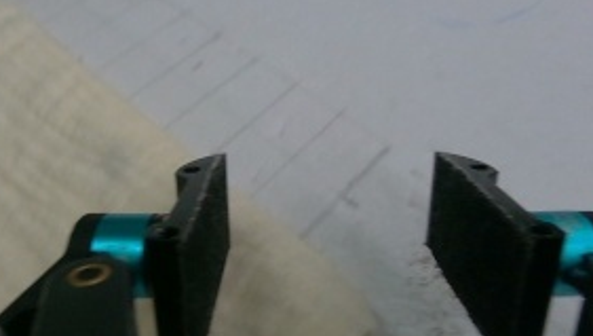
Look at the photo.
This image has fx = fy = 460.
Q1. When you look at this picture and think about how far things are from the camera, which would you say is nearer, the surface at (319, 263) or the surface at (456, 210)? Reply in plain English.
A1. Closer: the surface at (456, 210)

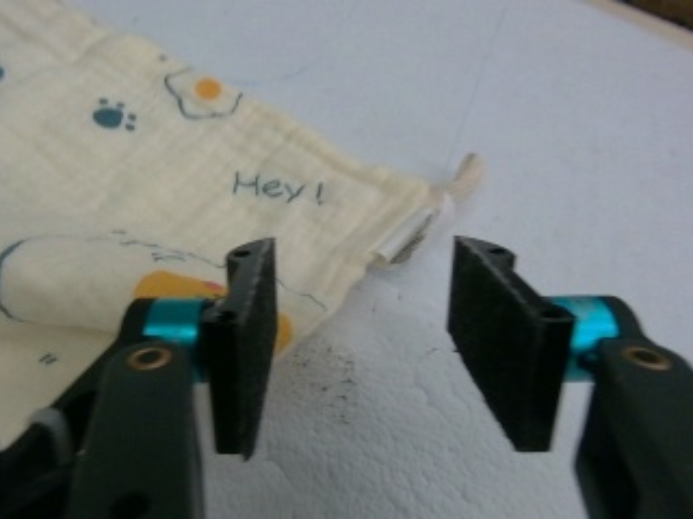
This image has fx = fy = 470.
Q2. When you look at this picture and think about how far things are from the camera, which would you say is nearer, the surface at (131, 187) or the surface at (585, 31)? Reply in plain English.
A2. Closer: the surface at (131, 187)

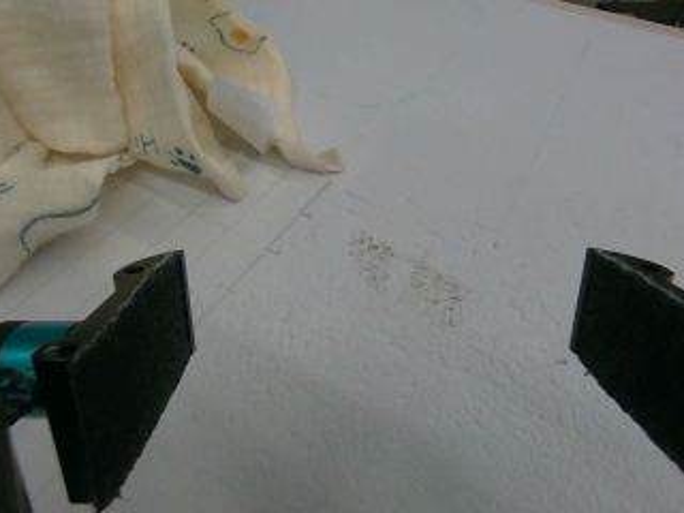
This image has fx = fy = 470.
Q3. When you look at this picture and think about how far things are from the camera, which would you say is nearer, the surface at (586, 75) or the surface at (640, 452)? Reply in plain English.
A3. Closer: the surface at (640, 452)

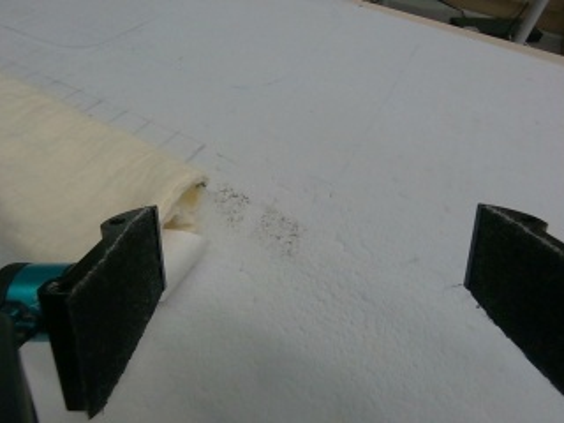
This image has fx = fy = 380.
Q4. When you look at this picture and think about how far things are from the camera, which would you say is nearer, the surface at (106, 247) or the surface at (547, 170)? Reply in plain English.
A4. Closer: the surface at (106, 247)

